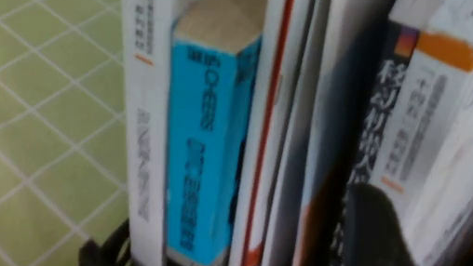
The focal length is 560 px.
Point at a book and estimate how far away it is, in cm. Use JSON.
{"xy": [217, 44], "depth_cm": 18.0}
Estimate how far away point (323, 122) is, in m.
0.195
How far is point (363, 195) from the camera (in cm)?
10.5
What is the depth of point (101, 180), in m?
0.397
